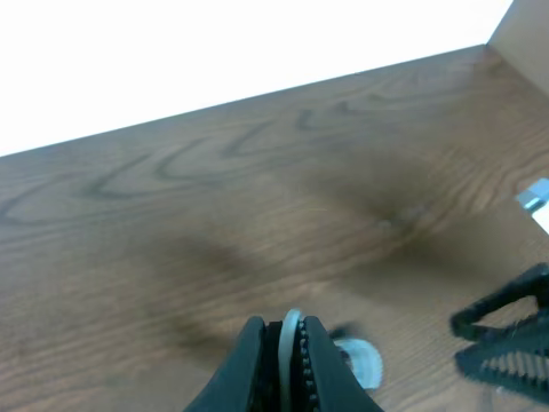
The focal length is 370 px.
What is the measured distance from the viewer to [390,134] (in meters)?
0.641

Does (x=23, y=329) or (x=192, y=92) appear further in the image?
(x=192, y=92)

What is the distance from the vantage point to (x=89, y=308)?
1.378 feet

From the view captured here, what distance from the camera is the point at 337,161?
0.589 meters

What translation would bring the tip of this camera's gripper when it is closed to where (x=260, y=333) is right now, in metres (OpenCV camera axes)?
(-0.005, -0.005, -0.012)

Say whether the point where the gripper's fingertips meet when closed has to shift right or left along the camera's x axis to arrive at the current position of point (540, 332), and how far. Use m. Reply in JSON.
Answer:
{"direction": "right", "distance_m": 0.149}

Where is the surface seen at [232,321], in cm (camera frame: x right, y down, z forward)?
(-4.8, 13.3, 43.2)

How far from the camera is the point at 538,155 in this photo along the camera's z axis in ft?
2.167

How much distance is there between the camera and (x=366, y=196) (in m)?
0.558

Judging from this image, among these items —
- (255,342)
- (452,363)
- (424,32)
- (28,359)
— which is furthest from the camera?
(424,32)

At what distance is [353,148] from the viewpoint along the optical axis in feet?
2.000

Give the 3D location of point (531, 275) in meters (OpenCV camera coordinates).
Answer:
(0.184, 0.050, 0.259)

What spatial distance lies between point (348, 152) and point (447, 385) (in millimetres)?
355

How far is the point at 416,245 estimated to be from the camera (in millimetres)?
521

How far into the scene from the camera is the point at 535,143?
678 millimetres

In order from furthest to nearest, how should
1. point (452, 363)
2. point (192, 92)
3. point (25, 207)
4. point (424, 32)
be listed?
point (424, 32) → point (192, 92) → point (25, 207) → point (452, 363)

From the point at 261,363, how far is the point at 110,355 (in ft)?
1.255

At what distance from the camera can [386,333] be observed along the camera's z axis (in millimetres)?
445

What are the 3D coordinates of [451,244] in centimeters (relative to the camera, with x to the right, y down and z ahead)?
(25.6, 5.5, 53.0)

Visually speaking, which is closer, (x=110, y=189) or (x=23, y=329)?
(x=23, y=329)

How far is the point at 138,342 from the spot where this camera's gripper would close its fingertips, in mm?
364

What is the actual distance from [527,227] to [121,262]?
1.941 ft

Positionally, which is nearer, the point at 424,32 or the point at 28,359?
the point at 28,359

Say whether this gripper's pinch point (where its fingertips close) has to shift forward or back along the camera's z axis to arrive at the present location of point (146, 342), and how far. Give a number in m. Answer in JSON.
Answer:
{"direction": "forward", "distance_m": 0.312}

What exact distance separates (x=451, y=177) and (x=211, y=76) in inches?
16.46

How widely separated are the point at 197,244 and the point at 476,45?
2.607ft

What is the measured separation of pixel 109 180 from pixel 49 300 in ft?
0.566
